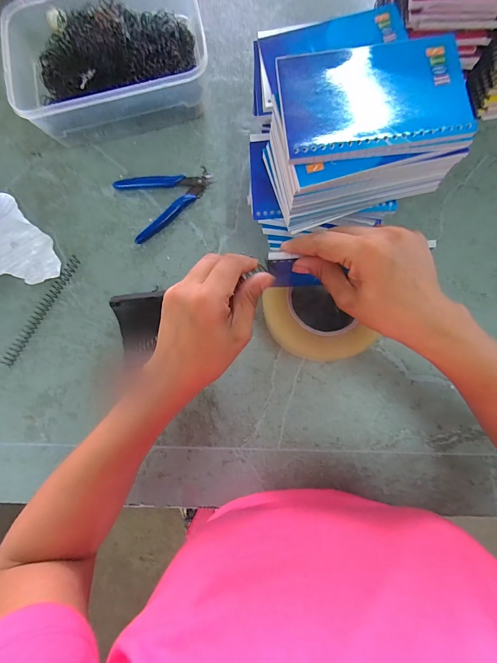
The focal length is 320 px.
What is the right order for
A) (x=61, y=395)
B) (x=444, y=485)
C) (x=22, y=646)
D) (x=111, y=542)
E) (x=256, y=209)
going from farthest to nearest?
(x=111, y=542)
(x=61, y=395)
(x=444, y=485)
(x=256, y=209)
(x=22, y=646)

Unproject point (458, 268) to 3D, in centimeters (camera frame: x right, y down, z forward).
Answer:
(24.6, -7.4, 37.1)

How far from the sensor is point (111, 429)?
0.248 meters

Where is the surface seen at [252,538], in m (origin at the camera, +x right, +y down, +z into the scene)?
(0.003, 0.139, 0.213)

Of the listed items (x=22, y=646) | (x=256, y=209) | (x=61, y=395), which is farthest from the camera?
(x=61, y=395)

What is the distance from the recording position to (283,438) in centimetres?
35.8

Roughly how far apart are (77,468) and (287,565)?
0.551ft

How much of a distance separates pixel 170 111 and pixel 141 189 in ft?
0.364

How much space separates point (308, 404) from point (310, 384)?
0.022 m

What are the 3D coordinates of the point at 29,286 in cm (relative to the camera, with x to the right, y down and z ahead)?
(-27.5, -5.7, 39.9)

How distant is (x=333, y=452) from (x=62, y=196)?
467mm

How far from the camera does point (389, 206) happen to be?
0.955 feet

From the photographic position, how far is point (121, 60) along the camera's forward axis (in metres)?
0.383

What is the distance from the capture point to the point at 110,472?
0.242m

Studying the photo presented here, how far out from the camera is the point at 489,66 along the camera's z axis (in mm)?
358

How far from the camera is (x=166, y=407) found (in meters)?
0.237

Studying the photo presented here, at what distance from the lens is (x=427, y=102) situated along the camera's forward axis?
0.228 metres

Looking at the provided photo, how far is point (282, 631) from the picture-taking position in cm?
16.1

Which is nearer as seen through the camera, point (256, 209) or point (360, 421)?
point (256, 209)

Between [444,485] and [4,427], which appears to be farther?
[4,427]

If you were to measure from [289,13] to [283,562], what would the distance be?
62.9 cm

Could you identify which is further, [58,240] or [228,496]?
[58,240]

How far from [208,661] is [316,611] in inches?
2.29
